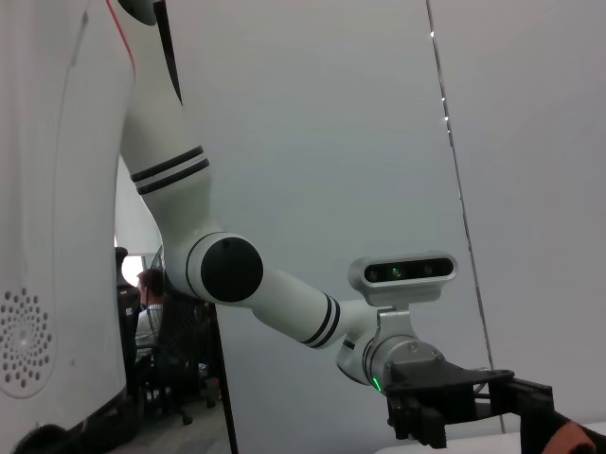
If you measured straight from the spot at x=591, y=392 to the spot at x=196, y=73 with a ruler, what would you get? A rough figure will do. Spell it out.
Seven hundred sixty-one millimetres

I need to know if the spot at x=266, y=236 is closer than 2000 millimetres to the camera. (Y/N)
Y

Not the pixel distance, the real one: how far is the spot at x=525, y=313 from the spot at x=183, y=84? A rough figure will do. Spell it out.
Six hundred twenty-six millimetres

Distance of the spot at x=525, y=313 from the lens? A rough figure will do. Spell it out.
Eight hundred fifty-five millimetres

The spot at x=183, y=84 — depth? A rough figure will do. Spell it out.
Eight hundred ninety-eight millimetres

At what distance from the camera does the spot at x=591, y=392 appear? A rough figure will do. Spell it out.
Eight hundred forty-five millimetres

